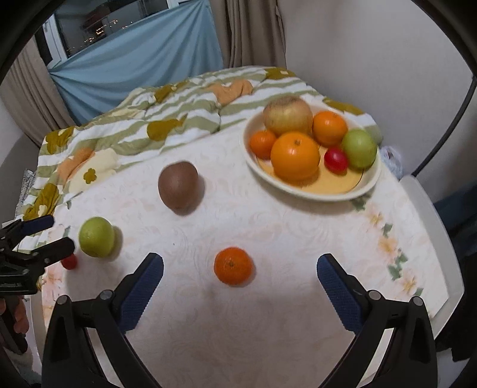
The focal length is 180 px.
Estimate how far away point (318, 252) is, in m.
0.17
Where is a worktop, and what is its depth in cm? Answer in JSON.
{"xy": [268, 328], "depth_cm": 14.1}
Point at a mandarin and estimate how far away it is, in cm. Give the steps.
Location: (234, 266)
Edges: (234, 246), (234, 286)
Span in the image = 286 - 246 = 40 px
Real span: about 3.6 cm
Distance = focal length * real span / span in the image = 180 * 3.6 / 40 = 16.2 cm
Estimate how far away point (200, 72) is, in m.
1.15
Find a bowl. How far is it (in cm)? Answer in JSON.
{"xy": [312, 194], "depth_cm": 17.0}
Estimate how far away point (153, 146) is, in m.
0.60
